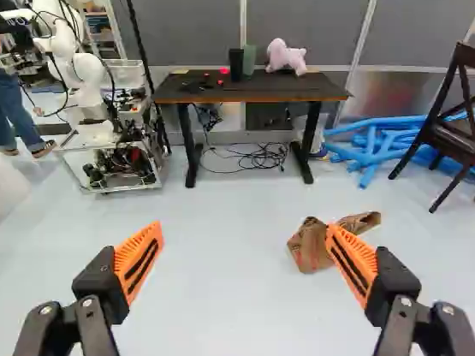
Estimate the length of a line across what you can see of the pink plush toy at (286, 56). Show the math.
Real size ~ 24.6 cm
Opposite edges: (266, 54), (304, 58)
Size in pixels = sqrt((304 - 266)**2 + (58 - 54)**2) = 38 px
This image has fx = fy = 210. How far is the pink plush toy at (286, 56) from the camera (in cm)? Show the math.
Distance from the camera = focal length * real size / size in pixels = 210 * 24.6 / 38 = 135.9 cm
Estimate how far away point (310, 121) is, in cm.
138.7
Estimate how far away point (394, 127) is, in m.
1.874
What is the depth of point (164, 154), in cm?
165.0
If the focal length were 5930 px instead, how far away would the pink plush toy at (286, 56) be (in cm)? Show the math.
Distance from the camera = focal length * real size / size in pixels = 5930 * 24.6 / 38 = 3838.9 cm
